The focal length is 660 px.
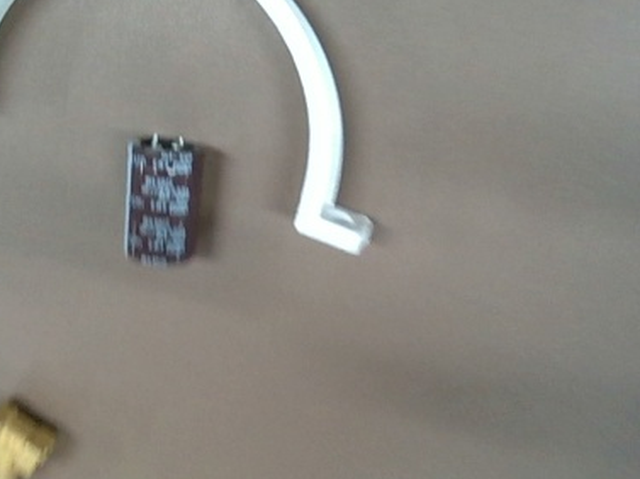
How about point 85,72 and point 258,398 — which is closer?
point 85,72

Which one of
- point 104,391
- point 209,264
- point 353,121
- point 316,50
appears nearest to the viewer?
point 316,50

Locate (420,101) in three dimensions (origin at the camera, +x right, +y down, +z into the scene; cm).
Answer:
(3.8, -5.2, 26.0)

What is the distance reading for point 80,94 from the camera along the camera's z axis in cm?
27.4

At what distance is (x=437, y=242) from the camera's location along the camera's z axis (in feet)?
0.905

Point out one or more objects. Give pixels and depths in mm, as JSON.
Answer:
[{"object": "small brass valve", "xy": [11, 444], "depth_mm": 307}]

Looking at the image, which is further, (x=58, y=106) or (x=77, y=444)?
(x=77, y=444)

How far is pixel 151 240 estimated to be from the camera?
0.854ft

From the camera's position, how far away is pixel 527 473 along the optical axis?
11.98 inches

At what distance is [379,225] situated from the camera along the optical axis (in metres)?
0.277

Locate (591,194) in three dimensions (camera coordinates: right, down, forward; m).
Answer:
(0.105, -0.017, 0.264)

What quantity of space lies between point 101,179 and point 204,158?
0.048 m

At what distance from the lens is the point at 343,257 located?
282mm

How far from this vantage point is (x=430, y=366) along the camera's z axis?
293 millimetres

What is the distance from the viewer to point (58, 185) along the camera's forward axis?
0.942 feet

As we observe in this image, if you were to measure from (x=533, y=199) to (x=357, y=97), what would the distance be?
0.080 metres

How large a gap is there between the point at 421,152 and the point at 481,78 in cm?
3.4

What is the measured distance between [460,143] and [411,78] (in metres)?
0.031
